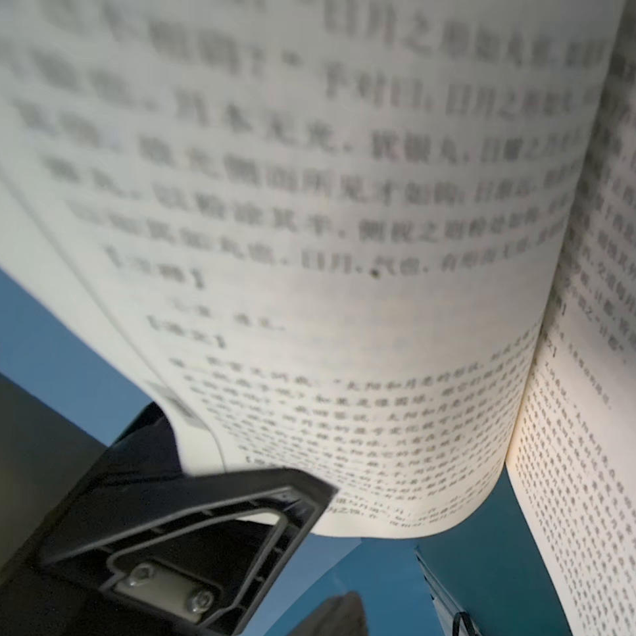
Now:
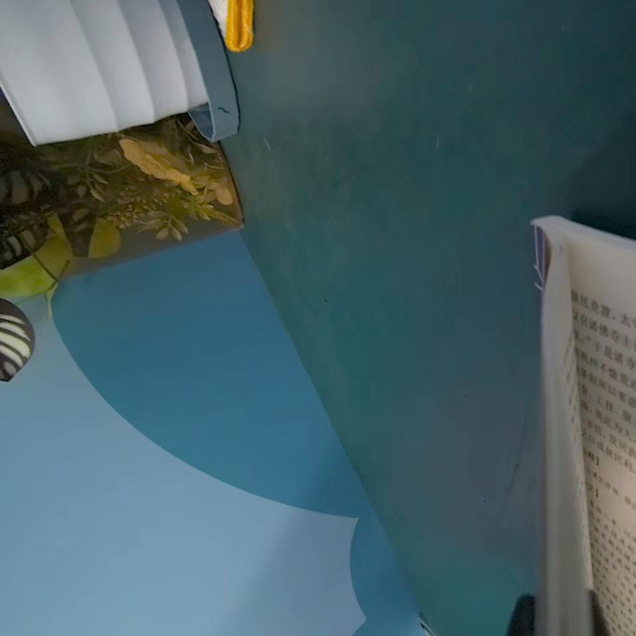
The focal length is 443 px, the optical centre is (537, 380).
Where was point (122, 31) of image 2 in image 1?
out of view
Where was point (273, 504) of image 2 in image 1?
hidden
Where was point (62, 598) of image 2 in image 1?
hidden
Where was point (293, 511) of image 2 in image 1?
hidden
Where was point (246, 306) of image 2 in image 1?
hidden
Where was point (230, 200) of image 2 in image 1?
hidden
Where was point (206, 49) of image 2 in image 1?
out of view
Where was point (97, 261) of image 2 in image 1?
hidden
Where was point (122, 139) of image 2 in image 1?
out of view
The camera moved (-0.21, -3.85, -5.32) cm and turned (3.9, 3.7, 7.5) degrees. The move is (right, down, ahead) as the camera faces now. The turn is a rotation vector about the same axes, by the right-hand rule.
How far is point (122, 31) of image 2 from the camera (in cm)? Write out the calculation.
Match in image 1: out of view, so can't triangulate
Estimated depth: about 28.1 cm
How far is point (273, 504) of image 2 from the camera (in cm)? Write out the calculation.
Match in image 1: hidden, so can't triangulate
Estimated depth: about 56.1 cm
